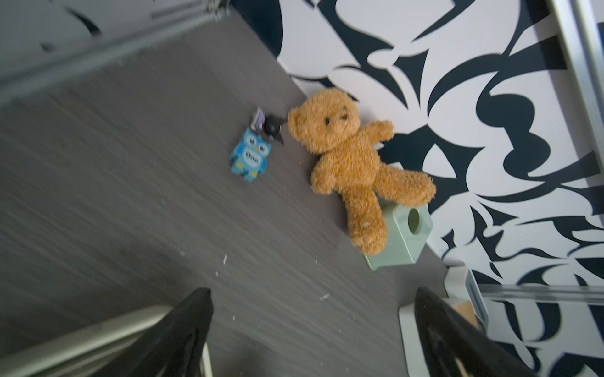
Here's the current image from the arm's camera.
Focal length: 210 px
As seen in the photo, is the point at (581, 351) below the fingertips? Yes.
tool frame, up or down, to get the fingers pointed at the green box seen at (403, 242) For pointing at the green box seen at (403, 242), the required vertical shift in the end effector's frame is down.
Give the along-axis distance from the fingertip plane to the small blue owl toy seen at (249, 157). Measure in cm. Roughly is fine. About 24cm.
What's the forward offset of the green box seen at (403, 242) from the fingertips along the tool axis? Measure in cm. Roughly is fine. The green box seen at (403, 242) is 25cm ahead.
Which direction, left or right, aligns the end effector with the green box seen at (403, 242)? Hmm, right.
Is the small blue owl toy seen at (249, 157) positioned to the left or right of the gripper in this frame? Left, I think.
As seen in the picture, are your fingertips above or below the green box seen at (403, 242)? The fingertips appear below the green box seen at (403, 242) in the picture.
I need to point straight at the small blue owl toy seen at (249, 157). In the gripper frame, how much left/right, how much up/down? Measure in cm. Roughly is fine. The gripper should go 9cm to the left and 3cm down.
